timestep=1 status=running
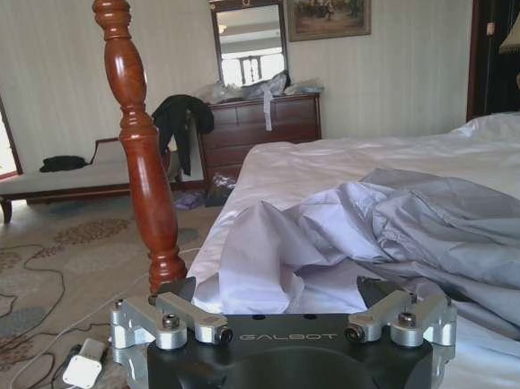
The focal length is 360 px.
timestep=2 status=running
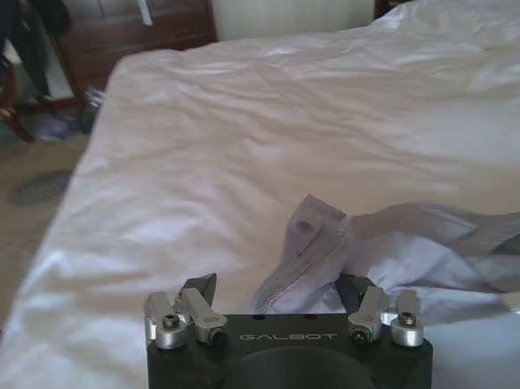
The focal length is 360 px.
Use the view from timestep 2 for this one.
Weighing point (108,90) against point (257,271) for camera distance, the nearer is point (257,271).
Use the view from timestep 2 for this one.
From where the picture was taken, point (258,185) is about 0.49 m away.
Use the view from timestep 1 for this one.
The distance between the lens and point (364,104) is 3.72 m.
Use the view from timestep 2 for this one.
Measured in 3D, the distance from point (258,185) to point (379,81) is 0.51 m.
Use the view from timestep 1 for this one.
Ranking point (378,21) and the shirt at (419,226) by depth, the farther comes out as point (378,21).
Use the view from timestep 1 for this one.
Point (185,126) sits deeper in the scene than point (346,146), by 1.37 m.
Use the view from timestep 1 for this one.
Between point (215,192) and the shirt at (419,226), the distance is 2.92 m.
